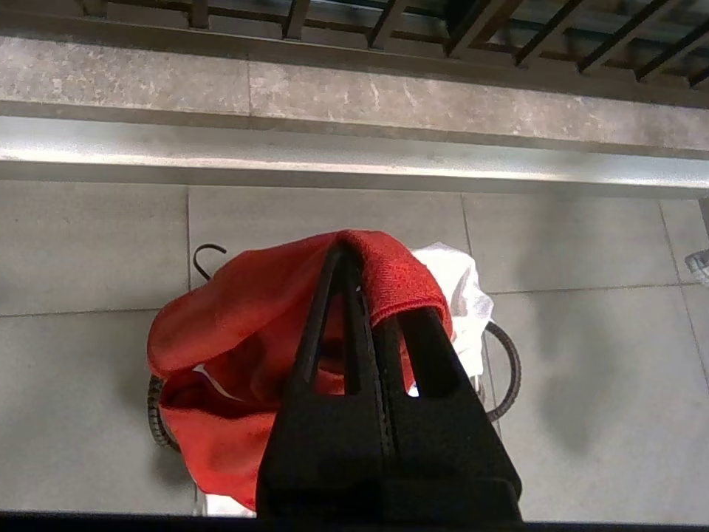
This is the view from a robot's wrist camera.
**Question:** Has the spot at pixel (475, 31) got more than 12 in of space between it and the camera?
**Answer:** yep

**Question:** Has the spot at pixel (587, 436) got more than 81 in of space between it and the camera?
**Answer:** nope

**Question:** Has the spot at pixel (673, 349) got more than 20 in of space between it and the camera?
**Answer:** yep

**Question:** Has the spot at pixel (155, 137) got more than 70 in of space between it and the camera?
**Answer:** nope

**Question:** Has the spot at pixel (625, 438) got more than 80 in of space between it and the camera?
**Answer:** nope

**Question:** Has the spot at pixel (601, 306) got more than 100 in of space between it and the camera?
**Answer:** nope

